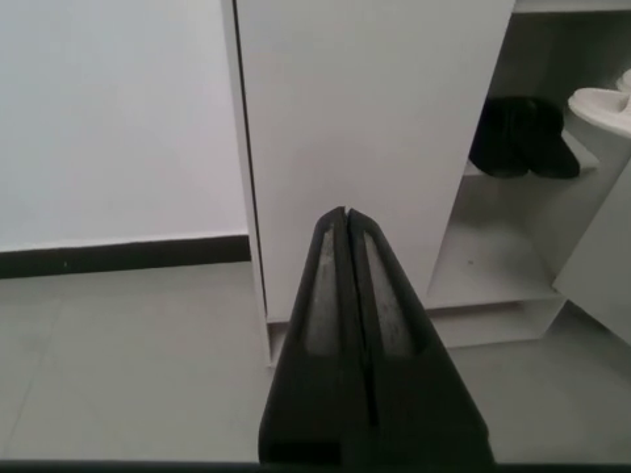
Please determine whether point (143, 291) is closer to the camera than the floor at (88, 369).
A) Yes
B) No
B
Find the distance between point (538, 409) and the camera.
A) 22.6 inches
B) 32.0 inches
B
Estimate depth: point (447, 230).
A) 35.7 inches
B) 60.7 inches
A
